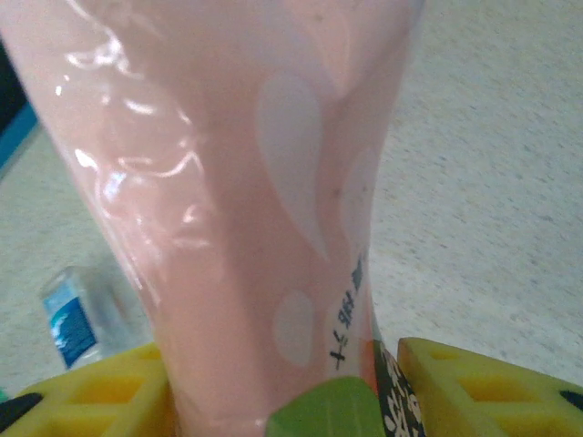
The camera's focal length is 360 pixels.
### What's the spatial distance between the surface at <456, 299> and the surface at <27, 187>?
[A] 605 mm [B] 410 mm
[A] 605 mm

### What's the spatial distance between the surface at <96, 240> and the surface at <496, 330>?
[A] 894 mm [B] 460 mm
[B] 460 mm

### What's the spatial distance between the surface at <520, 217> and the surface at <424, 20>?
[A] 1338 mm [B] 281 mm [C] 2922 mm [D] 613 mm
[B] 281 mm

